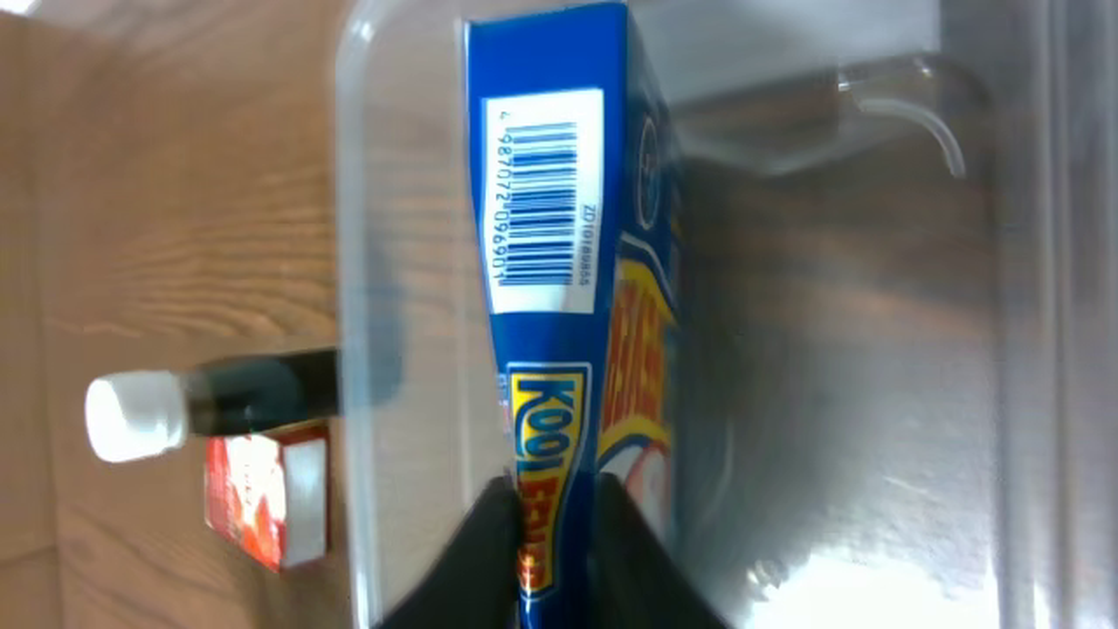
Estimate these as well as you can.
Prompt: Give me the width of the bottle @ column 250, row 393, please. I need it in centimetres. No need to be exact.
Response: Around 3 centimetres

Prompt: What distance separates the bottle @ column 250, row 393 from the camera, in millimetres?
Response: Around 219 millimetres

